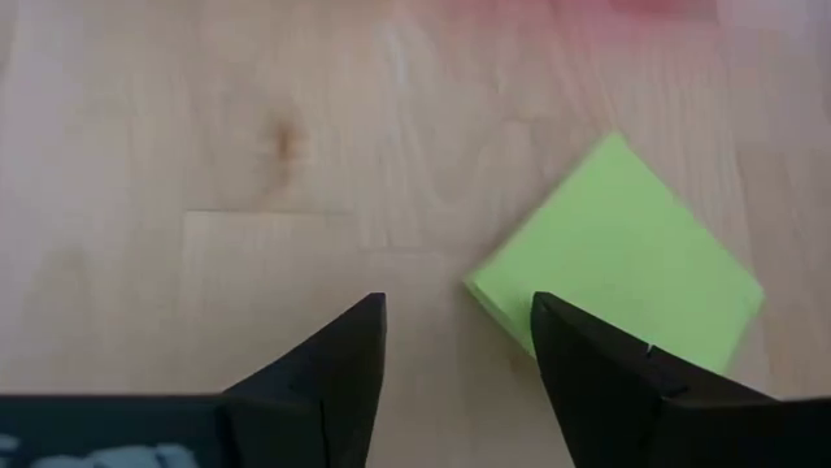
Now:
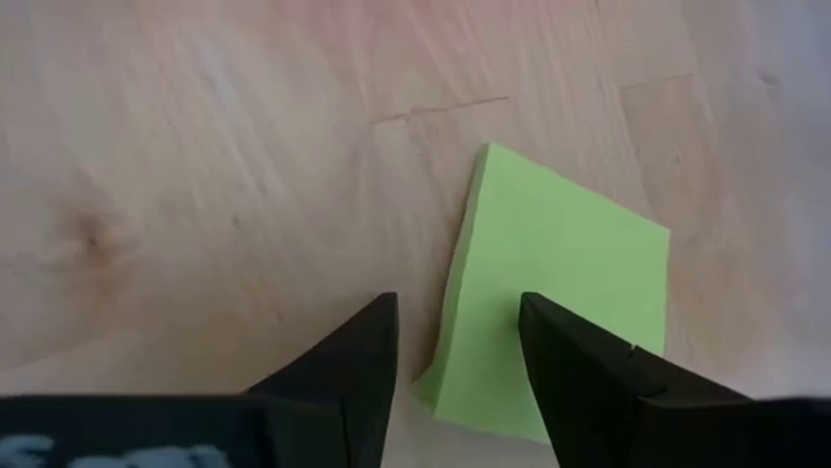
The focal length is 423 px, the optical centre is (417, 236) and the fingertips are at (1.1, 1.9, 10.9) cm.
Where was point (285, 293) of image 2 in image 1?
[398, 223]
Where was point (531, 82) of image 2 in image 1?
[649, 118]
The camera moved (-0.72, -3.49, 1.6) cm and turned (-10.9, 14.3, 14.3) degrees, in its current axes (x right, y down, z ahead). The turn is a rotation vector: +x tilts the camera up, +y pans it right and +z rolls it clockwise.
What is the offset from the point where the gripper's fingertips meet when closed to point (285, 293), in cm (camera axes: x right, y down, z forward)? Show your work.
Match in image 1: (398, 223)
Lens distortion: small
Without the rotation = (398, 223) rotated by (10.9, -14.3, -14.3) degrees = (274, 158)
Parallax in y = 158 - 293 = -135 px
Pixels from centre = 158 - 236 = -78 px
Depth = (focal length · move down - pixels from centre · move ahead) / parallax = (423 · (-3.49) - (-78) · 1.6) / (-135) = (-1476.27 - (-124.8)) / (-135) = -1351.47 / (-135) = 10.0 cm
Right of the camera = (x - centre x) · depth / focal length = (285 - 417) · 10.0 / 423 = -3.1 cm
Down from the camera = (y - centre y) · depth / focal length = (293 - 236) · 10.0 / 423 = 1.3 cm
From the fingertips = (right, down, depth) - fingertips = (-3.1, 1.3, 10.0) - (1.1, 1.9, 10.9) = (-4.2, -0.6, -0.9) cm
If I closed now, would that point be between the fingertips? maybe
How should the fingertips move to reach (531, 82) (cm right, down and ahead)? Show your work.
Match in image 1: (649, 118)
Lens distortion: small
Without the rotation = (649, 118) rotated by (10.9, -14.3, -14.3) degrees = (495, -1)
Parallax in y = -1 - 82 = -83 px
Pixels from centre = -1 - 236 = -237 px
Depth = (focal length · move down - pixels from centre · move ahead) / parallax = (423 · (-3.49) - (-237) · 1.6) / (-83) = (-1476.27 - (-379.2)) / (-83) = -1097.07 / (-83) = 13.2 cm
Right of the camera = (x - centre x) · depth / focal length = (531 - 417) · 13.2 / 423 = 3.6 cm
Down from the camera = (y - centre y) · depth / focal length = (82 - 236) · 13.2 / 423 = -4.8 cm
From the fingertips = (right, down, depth) - fingertips = (3.6, -4.8, 13.2) - (1.1, 1.9, 10.9) = (2.5, -6.7, 2.3) cm
If I closed now, would that point be between the fingertips? no
